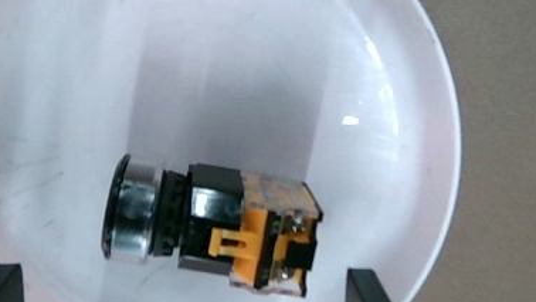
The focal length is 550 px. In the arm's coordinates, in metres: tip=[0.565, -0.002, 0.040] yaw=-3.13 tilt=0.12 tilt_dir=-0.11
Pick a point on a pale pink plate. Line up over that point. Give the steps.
Pale pink plate: pixel (194, 23)
Where the gripper would land: (194, 268)
Offset right in the picture ≈ -0.004 m
Offset up in the picture ≈ 0.077 m
Picture right, in the arm's axes = (cos(yaw), sin(yaw)) = (cos(-3.13), sin(-3.13)) = (-1.000, -0.012)
Picture up, in the arm's axes = (-sin(yaw), cos(yaw)) = (0.012, -1.000)
Move = offset right × picture right + offset up × picture up = -0.004 × (-1.000, -0.012) + 0.077 × (0.012, -1.000) = (0.005, -0.077) m
Target = tip + move = (0.565, -0.002) + (0.005, -0.077) = (0.570, -0.079) m
Length of the move = √(0.005² + (-0.077)²) = 0.077 m
Lined up to begin with (within 0.02 m)? 0.077 ≥ 0.02, so no
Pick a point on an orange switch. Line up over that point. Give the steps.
Orange switch: pixel (216, 228)
Where the gripper would land: (194, 268)
Offset right in the picture ≈ 0.006 m
Offset up in the picture ≈ 0.014 m
Picture right, in the arm's axes = (cos(yaw), sin(yaw)) = (cos(-3.13), sin(-3.13)) = (-1.000, -0.012)
Picture up, in the arm's axes = (-sin(yaw), cos(yaw)) = (0.012, -1.000)
Move = offset right × picture right + offset up × picture up = 0.006 × (-1.000, -0.012) + 0.014 × (0.012, -1.000) = (-0.006, -0.014) m
Target = tip + move = (0.565, -0.002) + (-0.006, -0.014) = (0.559, -0.016) m
Length of the move = √((-0.006)² + (-0.014)²) = 0.015 m
Lined up to begin with (within 0.02 m)? 0.015 < 0.02, so yes
